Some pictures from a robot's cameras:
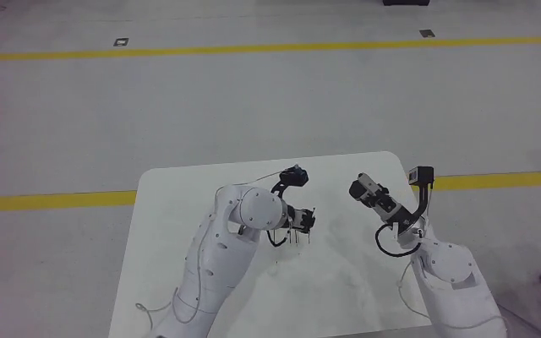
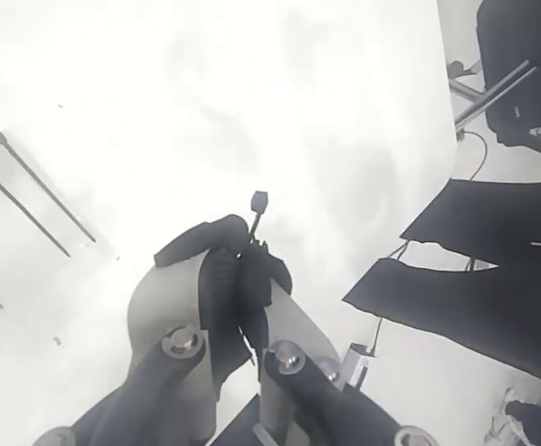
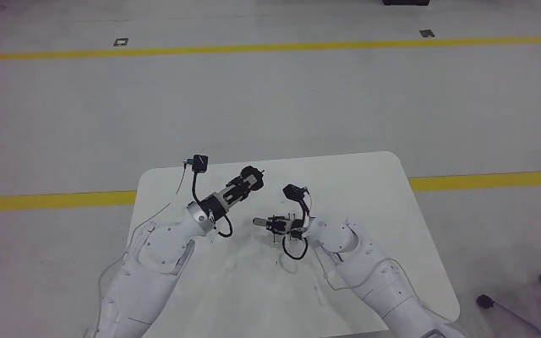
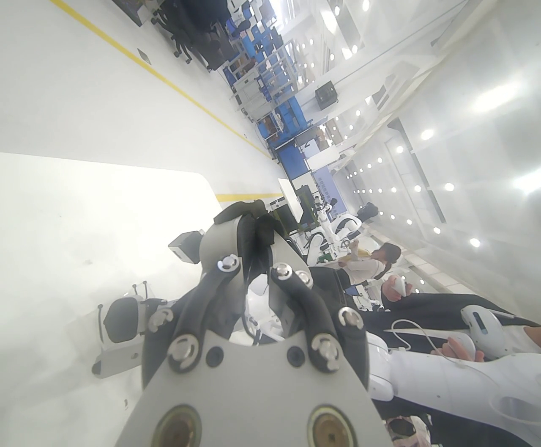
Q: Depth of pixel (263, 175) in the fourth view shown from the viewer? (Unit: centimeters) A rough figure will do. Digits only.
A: 446
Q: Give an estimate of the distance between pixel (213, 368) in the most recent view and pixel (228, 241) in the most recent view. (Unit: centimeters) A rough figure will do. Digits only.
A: 6
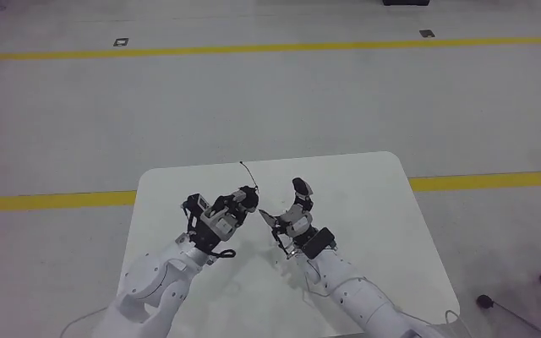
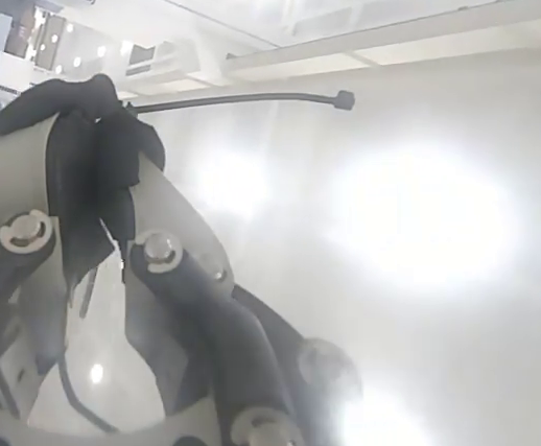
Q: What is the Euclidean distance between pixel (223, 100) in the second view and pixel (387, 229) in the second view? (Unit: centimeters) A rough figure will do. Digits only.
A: 28
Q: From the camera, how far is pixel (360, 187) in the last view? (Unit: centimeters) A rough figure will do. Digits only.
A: 481
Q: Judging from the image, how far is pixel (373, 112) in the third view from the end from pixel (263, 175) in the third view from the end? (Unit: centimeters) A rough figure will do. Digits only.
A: 398
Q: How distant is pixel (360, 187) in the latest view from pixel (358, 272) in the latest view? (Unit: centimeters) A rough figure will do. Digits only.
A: 75
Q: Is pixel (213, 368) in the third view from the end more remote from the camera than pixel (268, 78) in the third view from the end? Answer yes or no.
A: no
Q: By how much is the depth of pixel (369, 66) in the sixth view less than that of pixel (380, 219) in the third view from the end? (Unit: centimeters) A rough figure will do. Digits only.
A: 216
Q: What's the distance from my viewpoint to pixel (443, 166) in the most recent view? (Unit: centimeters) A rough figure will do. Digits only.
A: 442
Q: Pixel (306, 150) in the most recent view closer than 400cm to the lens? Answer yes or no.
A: no
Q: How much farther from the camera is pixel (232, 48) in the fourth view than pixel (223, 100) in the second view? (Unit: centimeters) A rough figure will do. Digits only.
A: 345
